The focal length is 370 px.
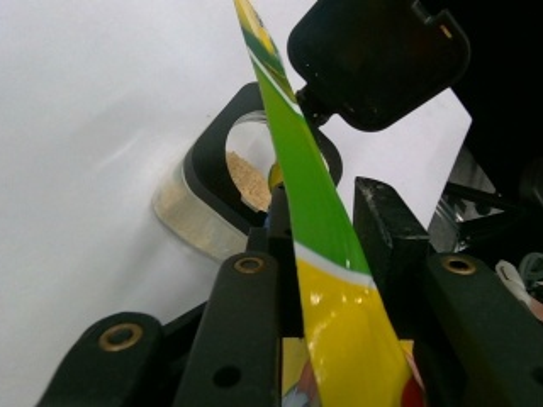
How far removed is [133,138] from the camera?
0.24 metres

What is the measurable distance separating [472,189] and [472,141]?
0.18m

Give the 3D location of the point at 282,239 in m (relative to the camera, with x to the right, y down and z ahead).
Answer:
(0.003, 0.008, 0.086)

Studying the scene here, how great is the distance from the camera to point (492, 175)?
4.732 ft

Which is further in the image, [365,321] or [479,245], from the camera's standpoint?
[479,245]

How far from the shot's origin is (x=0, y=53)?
214 millimetres

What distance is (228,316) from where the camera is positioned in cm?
6.1

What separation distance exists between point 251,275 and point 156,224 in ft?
0.57

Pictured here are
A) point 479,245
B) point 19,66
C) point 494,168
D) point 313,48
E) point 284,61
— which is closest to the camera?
point 313,48

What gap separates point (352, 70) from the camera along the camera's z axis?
189mm

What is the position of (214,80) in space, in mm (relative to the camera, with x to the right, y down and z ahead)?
(-43, -93, 281)

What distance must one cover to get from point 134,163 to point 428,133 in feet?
1.04

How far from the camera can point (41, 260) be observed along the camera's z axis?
0.656 feet

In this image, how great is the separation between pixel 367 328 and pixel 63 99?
0.23m

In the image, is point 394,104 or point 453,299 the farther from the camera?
point 394,104

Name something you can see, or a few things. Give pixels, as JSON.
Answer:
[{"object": "bag", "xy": [316, 223]}, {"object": "clear round container", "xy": [214, 199]}]

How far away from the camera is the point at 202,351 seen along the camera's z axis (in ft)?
0.18

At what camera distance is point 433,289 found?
2.73 inches
